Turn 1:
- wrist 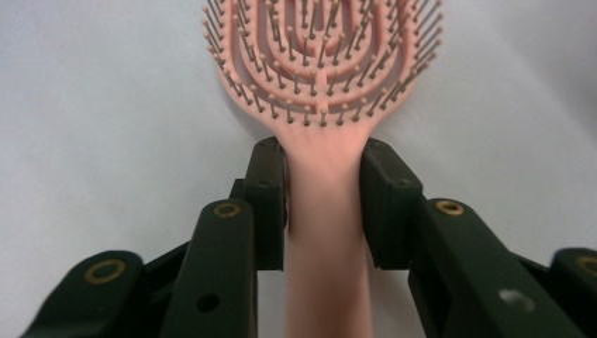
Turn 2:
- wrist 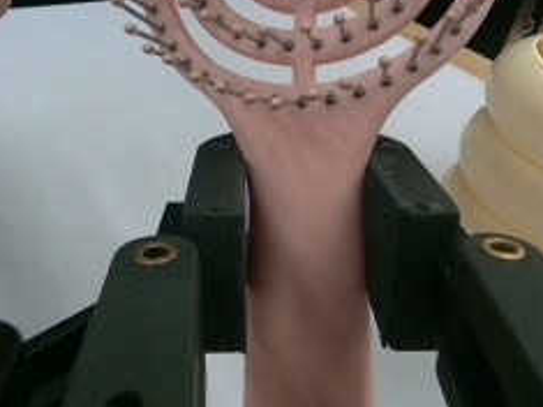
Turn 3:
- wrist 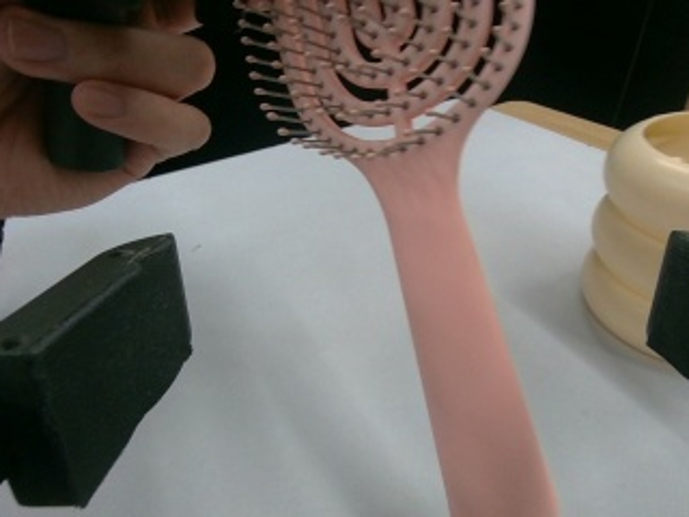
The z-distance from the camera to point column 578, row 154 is 418 mm.
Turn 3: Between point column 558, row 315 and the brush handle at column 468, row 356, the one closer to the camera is the brush handle at column 468, row 356.
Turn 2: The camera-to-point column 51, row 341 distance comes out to 70 mm.
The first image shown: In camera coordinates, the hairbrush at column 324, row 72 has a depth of 92 mm.
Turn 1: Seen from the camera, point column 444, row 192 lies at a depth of 111 mm.
